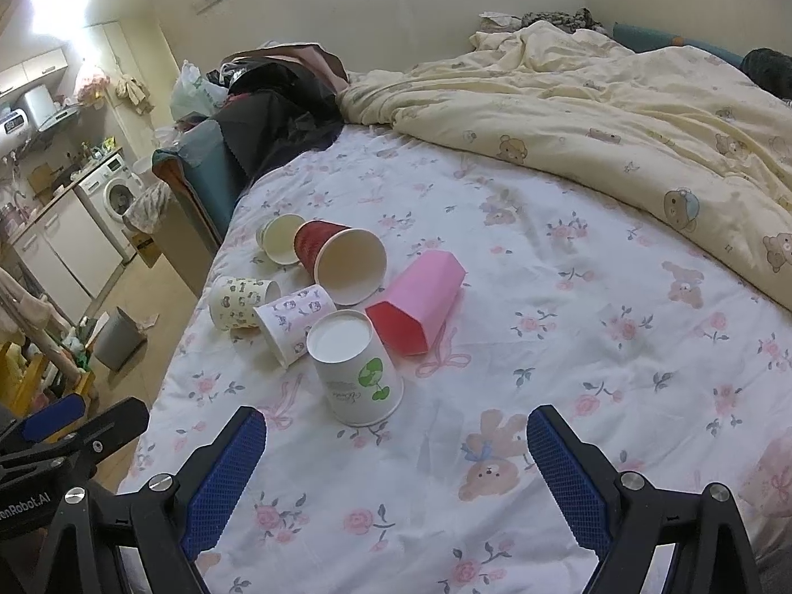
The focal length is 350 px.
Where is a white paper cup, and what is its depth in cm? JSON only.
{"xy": [364, 388], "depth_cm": 26.2}
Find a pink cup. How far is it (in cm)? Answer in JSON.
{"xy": [408, 316], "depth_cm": 29.2}
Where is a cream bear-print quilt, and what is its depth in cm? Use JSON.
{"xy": [414, 541], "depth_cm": 20.0}
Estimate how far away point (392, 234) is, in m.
0.47
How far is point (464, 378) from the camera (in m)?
0.29
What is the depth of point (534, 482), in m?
0.21
